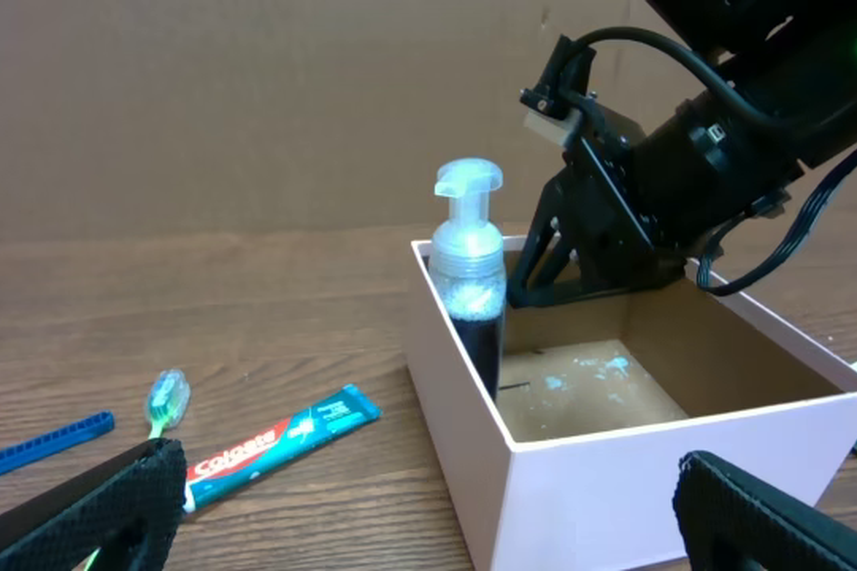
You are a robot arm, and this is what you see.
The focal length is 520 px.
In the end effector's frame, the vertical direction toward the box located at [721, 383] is down.
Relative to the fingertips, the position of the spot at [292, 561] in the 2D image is lower.
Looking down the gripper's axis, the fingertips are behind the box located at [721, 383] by 18.1 cm.
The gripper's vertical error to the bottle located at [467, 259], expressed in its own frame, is 3.9 cm down.
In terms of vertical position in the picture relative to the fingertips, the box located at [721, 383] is further up.
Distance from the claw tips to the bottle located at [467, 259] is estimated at 19.6 cm.
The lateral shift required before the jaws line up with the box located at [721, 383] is 17.7 cm to the right.
